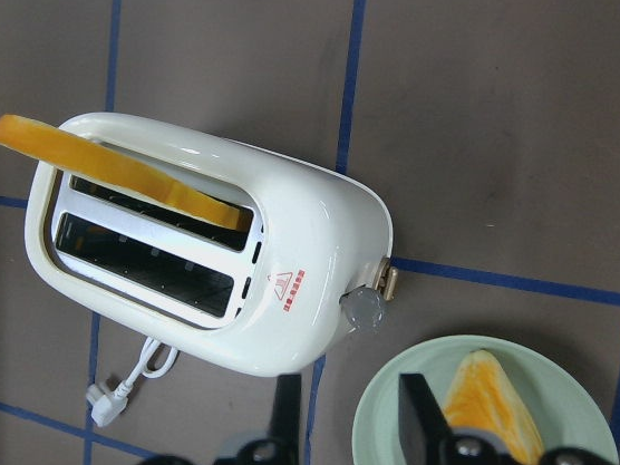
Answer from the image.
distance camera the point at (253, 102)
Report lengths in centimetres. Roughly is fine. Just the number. 47
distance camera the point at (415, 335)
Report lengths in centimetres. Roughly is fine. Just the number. 44
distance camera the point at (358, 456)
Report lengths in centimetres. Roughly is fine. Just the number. 44
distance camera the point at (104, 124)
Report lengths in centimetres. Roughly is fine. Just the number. 33
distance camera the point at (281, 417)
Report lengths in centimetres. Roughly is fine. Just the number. 13
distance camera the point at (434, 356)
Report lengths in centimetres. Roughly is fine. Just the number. 43
